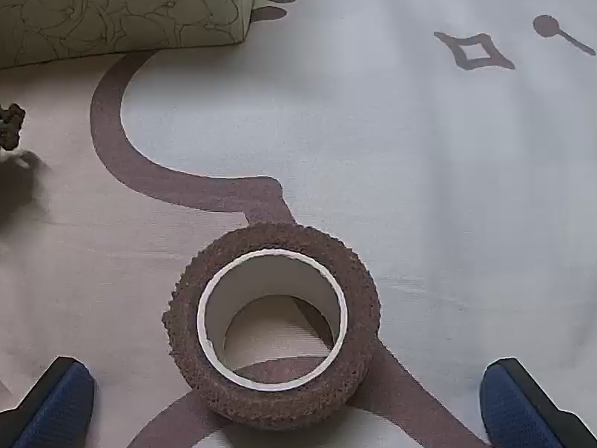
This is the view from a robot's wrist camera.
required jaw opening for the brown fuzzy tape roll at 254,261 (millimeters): 41
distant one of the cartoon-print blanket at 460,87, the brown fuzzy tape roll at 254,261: cartoon-print blanket
